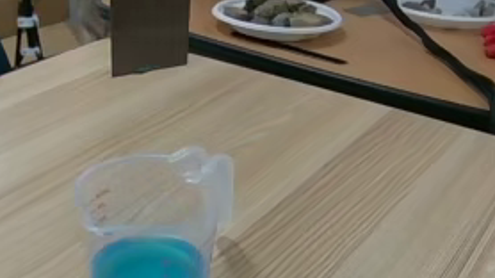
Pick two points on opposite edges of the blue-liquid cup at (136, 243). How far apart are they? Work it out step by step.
True size ≈ 7.8 cm
Endpoints: (91, 250), (216, 233)
Size in the image = sqrt((216 - 91)^2 + (250 - 233)^2) = 126 px
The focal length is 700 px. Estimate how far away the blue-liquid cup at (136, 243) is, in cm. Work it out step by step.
Depth = focal length * true size / size in the image = 700 * 7.8 / 126 = 43.3 cm
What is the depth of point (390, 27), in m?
0.988
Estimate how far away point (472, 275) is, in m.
0.505
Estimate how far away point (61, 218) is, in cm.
55.7
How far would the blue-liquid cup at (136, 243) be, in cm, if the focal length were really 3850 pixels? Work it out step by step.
Depth = focal length * true size / size in the image = 3850 * 7.8 / 126 = 238.3 cm
